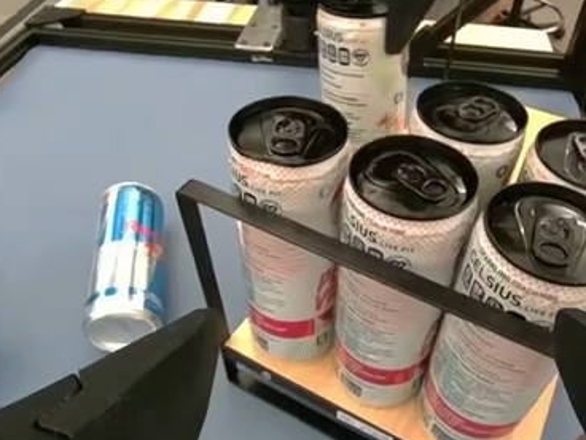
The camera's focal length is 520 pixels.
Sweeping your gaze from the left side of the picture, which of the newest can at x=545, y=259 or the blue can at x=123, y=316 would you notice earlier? the blue can
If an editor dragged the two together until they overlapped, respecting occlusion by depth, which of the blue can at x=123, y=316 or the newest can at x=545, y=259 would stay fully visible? the newest can
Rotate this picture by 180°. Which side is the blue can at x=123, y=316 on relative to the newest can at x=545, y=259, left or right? right
